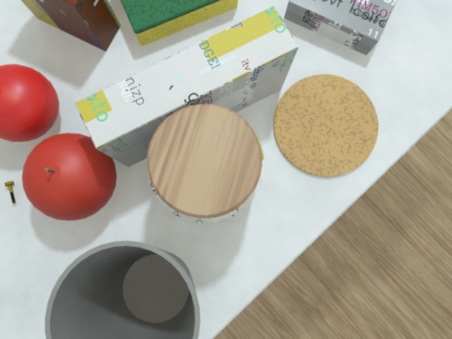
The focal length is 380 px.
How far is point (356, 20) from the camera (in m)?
0.33
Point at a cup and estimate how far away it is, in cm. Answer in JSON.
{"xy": [123, 296], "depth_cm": 32.1}
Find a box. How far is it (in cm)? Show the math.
Position in the image: (189, 80)
Edges: (92, 139), (294, 40)
Apparent size = √((294 − 92)² + (139 − 40)²) = 225 px
Actual size ≈ 15.5 cm
Depth = focal length × actual size / apparent size = 380 × 15.5 / 225 = 26.2 cm
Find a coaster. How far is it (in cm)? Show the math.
Position in the image: (325, 125)
Edges: (273, 125), (378, 125)
Apparent size = 378 − 273 = 105 px
Actual size ≈ 9.4 cm
Depth = focal length × actual size / apparent size = 380 × 9.4 / 105 = 34.0 cm
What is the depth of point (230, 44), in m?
0.26
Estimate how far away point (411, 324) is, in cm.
96.2
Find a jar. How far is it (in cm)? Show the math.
Position in the image: (205, 163)
Edges: (147, 163), (264, 163)
Apparent size = 264 − 147 = 117 px
Actual size ≈ 7.6 cm
Depth = focal length × actual size / apparent size = 380 × 7.6 / 117 = 24.7 cm
